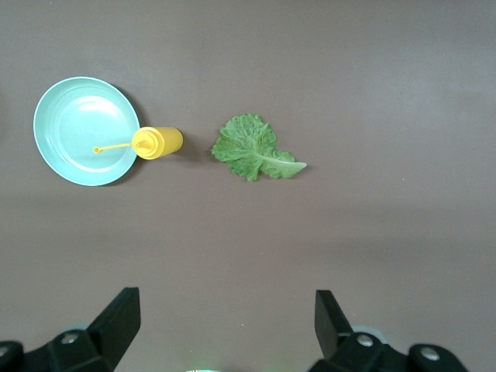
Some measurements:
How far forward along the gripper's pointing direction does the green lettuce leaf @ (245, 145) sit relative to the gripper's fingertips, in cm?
Something like 41.0 cm.
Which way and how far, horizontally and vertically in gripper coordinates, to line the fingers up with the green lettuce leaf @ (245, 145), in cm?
It's 0.6 cm to the right and 9.1 cm up.
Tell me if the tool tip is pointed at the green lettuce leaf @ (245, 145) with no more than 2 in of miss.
nope
